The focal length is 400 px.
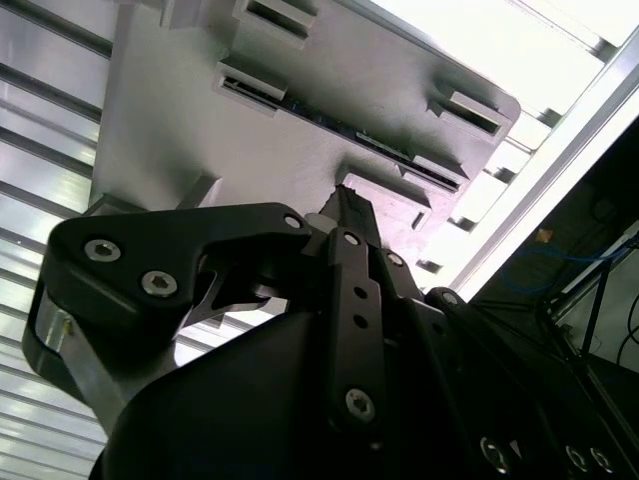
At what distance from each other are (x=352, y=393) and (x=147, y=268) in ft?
0.150

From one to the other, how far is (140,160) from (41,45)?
0.078 metres

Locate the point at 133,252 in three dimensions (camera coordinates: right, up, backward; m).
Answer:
(-0.037, -0.003, -0.079)

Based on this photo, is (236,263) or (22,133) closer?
(236,263)

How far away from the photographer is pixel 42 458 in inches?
17.30

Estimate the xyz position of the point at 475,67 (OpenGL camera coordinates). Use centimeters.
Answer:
(8.5, 9.1, -21.2)

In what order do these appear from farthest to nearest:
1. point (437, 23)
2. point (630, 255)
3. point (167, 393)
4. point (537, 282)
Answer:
point (537, 282)
point (630, 255)
point (437, 23)
point (167, 393)

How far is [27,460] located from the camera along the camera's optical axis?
17.45 inches

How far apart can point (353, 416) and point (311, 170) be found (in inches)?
7.49

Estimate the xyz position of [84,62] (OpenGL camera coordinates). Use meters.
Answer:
(-0.132, 0.098, -0.220)

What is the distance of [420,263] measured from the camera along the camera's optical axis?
283 millimetres

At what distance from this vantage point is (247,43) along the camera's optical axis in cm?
20.5

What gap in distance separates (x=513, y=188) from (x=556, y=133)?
0.039 metres

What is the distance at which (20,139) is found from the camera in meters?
0.246

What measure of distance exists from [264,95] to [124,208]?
0.124 m

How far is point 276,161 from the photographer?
23.9 centimetres

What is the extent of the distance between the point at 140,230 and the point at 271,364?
0.134 feet

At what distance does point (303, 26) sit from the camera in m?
0.183

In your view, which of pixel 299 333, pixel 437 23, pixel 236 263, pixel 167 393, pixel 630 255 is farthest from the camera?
pixel 630 255

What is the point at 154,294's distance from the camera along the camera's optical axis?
73 mm

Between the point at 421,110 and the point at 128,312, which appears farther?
the point at 421,110

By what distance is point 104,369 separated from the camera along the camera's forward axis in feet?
0.224

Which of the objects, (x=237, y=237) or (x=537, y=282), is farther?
(x=537, y=282)
